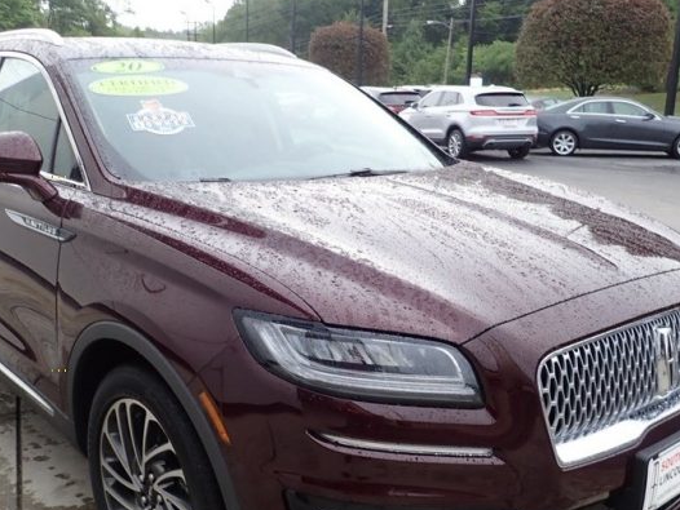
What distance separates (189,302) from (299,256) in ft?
1.00

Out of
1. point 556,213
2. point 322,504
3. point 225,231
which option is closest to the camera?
point 322,504

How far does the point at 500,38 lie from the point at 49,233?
83.1 metres

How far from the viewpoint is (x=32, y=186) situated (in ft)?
8.77

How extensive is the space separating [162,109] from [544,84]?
30.9 m

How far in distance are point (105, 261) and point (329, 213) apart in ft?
2.23

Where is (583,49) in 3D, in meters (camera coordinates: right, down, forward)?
(8.30, -6.98, 28.04)

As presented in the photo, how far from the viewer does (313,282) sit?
1932 millimetres

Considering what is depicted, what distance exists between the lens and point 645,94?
1995 inches

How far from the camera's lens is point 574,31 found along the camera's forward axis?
2773cm

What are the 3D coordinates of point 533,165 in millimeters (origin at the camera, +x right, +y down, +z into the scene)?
(4041, -1853, 17017)

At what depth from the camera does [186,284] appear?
80.4 inches

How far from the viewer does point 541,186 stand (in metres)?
3.21

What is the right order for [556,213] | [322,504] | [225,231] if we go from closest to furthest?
1. [322,504]
2. [225,231]
3. [556,213]

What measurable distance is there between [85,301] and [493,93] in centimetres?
1624

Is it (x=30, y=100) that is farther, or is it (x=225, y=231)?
(x=30, y=100)

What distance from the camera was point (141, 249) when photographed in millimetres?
2224

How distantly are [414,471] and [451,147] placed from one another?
1648cm

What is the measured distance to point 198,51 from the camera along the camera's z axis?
352cm

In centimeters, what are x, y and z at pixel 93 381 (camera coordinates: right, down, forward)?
(-80, 41, 253)

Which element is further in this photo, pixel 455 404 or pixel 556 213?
pixel 556 213

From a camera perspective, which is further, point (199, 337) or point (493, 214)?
point (493, 214)

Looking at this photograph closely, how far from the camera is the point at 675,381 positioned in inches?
88.0
